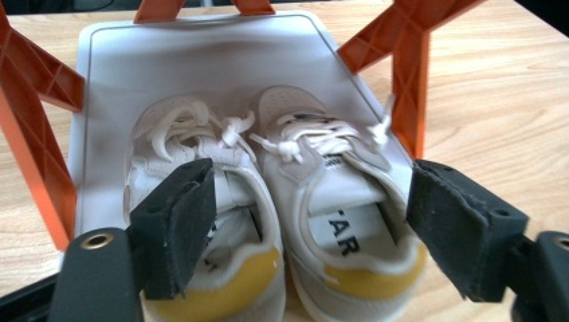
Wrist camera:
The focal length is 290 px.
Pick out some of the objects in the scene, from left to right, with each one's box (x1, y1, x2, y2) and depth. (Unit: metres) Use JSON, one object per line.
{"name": "white shoe", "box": [125, 97, 286, 321], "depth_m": 0.100}
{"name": "white shoe", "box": [250, 86, 427, 321], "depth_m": 0.148}

